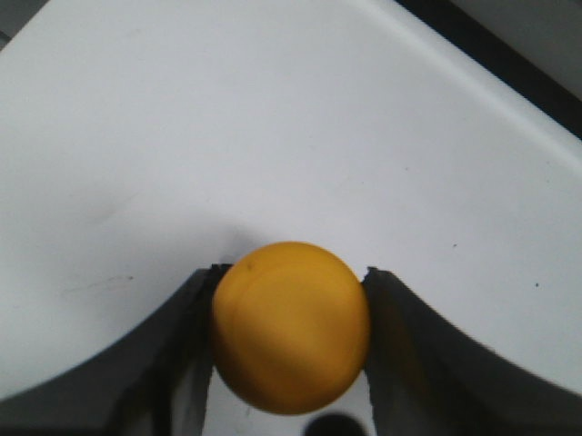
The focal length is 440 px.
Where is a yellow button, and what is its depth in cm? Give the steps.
Location: (292, 317)
Endpoints: (290, 242), (290, 413)
Size in the image = 413 - 242 = 171 px
Physical size ≈ 3.9 cm
Depth = focal length * physical size / size in the image = 440 * 3.9 / 171 = 10.0 cm
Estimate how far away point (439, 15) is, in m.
0.219
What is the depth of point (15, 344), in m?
0.157
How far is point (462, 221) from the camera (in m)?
0.204
